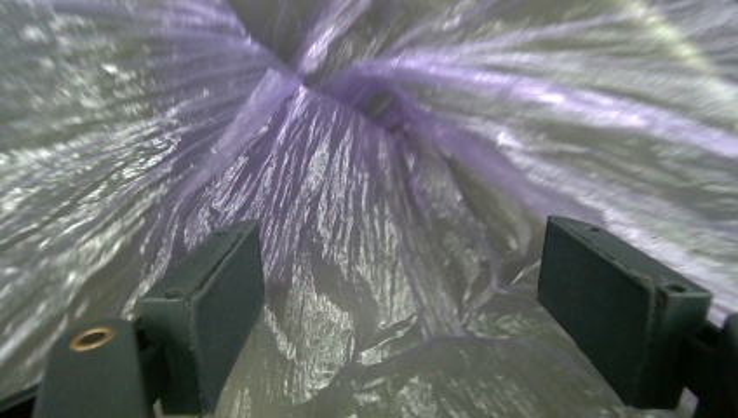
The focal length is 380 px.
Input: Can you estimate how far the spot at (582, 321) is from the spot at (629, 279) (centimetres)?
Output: 1.8 cm.
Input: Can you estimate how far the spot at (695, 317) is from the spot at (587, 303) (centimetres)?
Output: 2.0 cm.
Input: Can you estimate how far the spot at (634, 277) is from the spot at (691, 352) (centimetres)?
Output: 1.4 cm.
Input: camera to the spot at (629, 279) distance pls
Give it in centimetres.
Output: 7.0 cm.
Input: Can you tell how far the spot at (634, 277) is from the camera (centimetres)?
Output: 6.9 cm.
